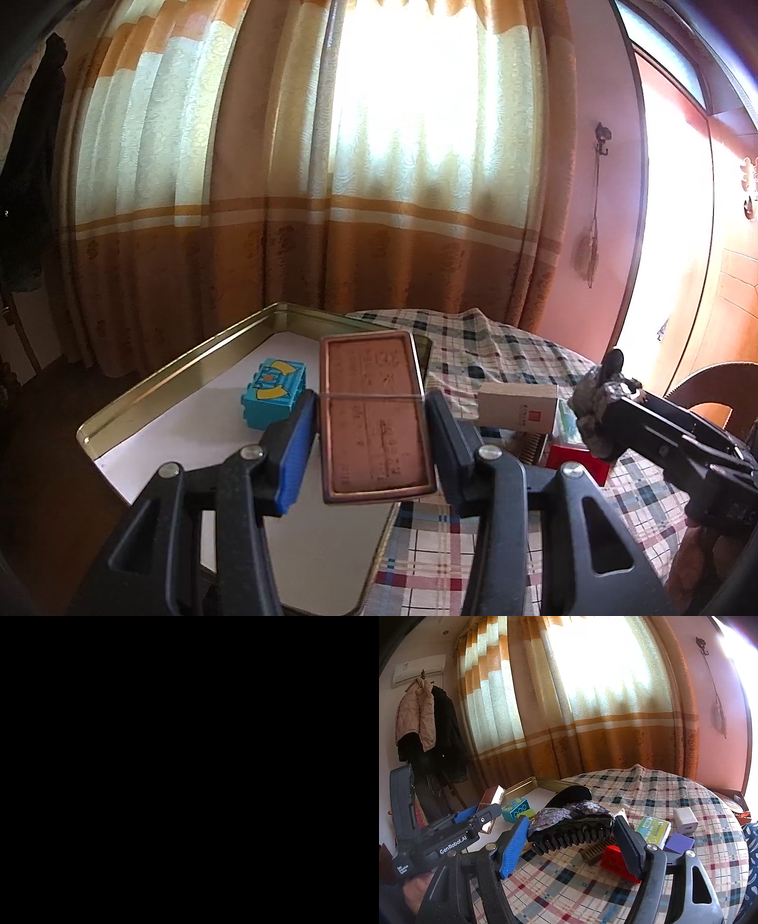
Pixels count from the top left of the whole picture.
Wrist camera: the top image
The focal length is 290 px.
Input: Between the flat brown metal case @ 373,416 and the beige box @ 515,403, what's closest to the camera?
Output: The flat brown metal case
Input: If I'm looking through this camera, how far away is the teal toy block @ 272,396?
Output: 0.209 m
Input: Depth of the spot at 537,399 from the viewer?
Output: 0.216 m
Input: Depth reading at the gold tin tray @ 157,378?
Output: 0.179 m
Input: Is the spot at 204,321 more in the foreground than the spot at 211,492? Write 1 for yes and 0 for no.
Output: 0
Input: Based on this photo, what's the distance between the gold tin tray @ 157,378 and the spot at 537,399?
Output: 0.315 m
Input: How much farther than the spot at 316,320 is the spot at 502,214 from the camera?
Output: 0.330 m
